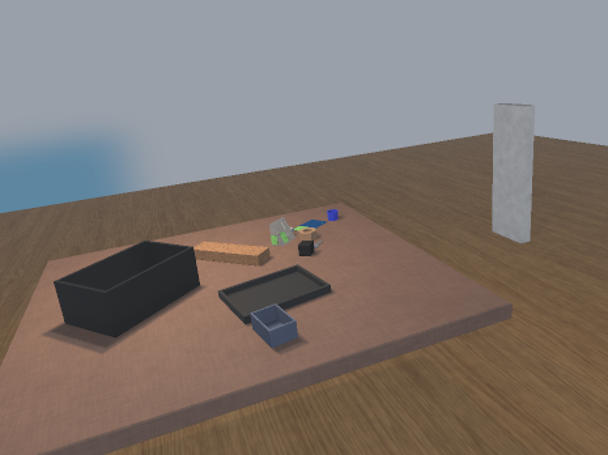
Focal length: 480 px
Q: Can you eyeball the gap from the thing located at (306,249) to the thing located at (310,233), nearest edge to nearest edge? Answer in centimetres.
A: approximately 6.3 cm
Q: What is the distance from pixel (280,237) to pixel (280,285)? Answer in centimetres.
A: approximately 23.2 cm
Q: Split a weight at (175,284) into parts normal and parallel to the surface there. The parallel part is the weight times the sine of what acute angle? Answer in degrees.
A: approximately 90°
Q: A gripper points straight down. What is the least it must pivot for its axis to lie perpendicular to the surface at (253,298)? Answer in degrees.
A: approximately 0°
